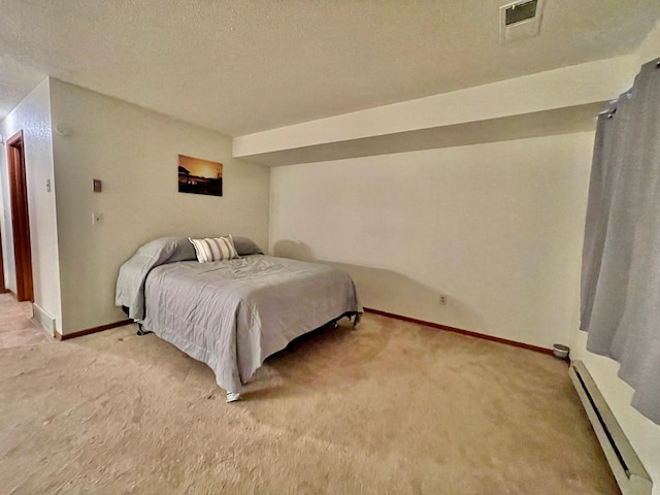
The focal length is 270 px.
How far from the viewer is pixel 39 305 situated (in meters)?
2.90

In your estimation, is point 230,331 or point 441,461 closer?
point 441,461

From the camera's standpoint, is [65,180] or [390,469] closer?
[390,469]

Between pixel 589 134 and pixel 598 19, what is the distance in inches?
50.8

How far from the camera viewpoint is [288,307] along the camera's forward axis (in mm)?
2154

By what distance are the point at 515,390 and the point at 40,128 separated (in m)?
4.74

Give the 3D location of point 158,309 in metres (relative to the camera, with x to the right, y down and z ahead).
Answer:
(-1.54, 0.56, 2.41)

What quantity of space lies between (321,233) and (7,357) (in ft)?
10.9

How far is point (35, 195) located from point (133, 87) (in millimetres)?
1573

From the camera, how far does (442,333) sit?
9.95 ft

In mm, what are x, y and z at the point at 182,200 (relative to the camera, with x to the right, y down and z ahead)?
(-1861, -590, 3381)

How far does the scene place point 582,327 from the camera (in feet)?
6.03

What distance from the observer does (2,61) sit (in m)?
2.13

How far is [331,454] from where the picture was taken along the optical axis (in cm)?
142

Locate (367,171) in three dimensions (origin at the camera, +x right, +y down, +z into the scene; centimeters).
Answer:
(50, -101, 359)

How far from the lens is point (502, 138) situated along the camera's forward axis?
8.79 ft

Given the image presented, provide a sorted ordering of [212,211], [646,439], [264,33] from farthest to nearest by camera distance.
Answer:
[212,211] → [264,33] → [646,439]

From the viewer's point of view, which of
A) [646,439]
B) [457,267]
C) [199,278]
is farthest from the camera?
[457,267]

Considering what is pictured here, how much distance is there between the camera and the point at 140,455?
1.37 m

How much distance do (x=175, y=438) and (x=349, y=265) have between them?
2741 millimetres

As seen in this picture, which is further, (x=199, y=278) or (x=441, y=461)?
(x=199, y=278)

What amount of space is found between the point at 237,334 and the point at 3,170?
4362 millimetres

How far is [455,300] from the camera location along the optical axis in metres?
3.08
